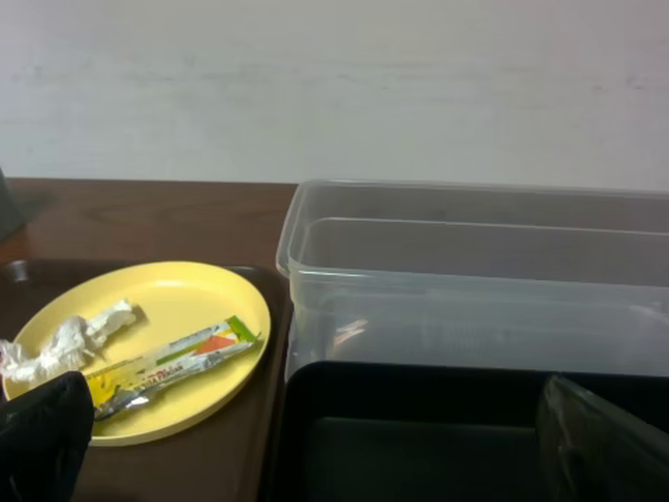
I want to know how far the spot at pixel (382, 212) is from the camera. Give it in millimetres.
around 358 millimetres
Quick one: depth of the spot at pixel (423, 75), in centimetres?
around 54.5 centimetres
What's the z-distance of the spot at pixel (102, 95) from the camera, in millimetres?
around 566 millimetres
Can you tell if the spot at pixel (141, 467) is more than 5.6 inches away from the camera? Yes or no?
yes
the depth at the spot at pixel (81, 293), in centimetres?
around 36.4 centimetres
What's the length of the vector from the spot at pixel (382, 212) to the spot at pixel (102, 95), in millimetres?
around 433 millimetres
